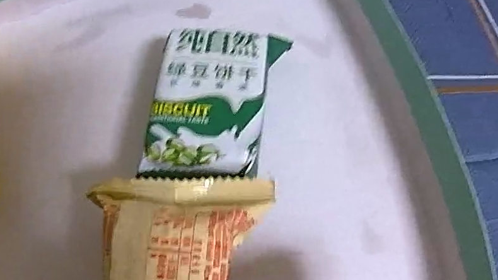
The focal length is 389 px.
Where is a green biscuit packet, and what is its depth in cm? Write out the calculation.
Pixel: (208, 106)
Opposite edges: (153, 93), (263, 118)
Apparent span = sqrt((263 - 153)**2 + (118 - 93)**2) = 113 px
Physical span ~ 4.1 cm
Distance = focal length * physical span / apparent span = 389 * 4.1 / 113 = 14.1 cm
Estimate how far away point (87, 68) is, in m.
0.172
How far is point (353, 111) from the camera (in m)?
0.166
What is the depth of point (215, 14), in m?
0.182
